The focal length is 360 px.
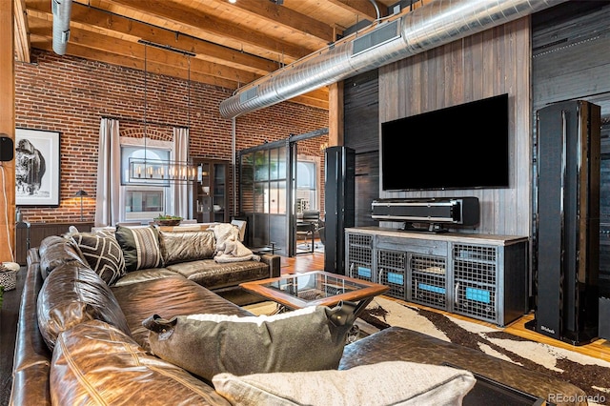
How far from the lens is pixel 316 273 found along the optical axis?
333 centimetres

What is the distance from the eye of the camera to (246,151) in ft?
25.1

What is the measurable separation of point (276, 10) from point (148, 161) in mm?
3674

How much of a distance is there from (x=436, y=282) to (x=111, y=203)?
5.32 m

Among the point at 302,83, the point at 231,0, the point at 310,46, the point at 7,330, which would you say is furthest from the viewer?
the point at 310,46

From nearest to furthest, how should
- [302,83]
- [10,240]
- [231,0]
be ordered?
[10,240] < [231,0] < [302,83]

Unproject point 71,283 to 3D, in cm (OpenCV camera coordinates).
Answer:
(-90, 31, 140)

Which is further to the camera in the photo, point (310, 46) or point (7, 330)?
point (310, 46)

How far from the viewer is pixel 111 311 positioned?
1428 millimetres

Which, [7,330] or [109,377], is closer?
[109,377]

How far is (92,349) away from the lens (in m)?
0.79

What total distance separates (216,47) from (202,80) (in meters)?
1.37

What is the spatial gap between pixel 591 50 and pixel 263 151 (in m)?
5.46

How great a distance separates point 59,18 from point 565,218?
5056mm

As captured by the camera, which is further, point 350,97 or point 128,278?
point 350,97

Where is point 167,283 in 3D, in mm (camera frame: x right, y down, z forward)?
(-1084, 634, 2844)

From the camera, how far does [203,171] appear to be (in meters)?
7.21

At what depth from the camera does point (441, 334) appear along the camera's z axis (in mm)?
2850

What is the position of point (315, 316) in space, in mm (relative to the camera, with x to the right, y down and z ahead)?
(28, 290, 919)

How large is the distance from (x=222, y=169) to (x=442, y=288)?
206 inches

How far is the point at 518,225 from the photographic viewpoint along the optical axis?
3.45 m

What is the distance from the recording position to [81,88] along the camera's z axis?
6.05m

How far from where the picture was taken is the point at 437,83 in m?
4.12
